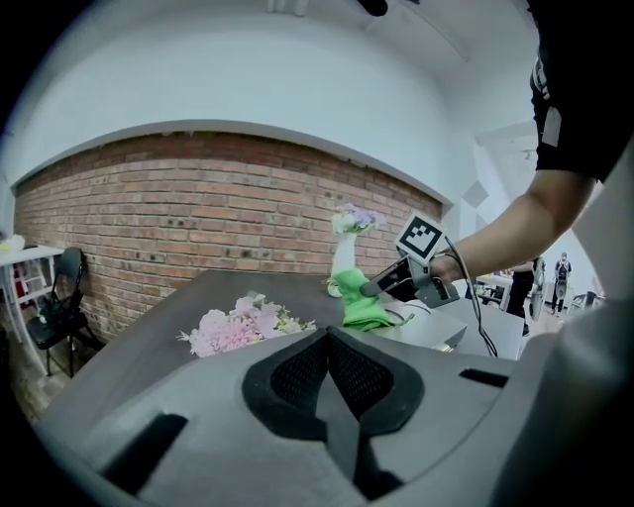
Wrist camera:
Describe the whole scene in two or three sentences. A wrist or hand-held camera looks over a dark tabletop in a bright room with a brick wall and white upper walls. Pink and pale flowers lie on the table near a white vase holding purple and white flowers, while a person's arm on the right works a device with a black-and-white square marker next to a green cloth. A black chair stands by a white table on the left, and more of the room is visible in the background on the right.
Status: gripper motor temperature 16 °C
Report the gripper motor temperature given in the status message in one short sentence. The gripper motor temperature is 16 °C.
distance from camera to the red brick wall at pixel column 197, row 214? About 22.7 in from the camera.
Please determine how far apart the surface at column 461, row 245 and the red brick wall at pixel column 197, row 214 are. 36.6 in
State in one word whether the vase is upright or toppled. Upright
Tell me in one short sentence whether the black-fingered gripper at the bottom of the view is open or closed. The gripper is open, with its two black fingers spread apart in a V shape.
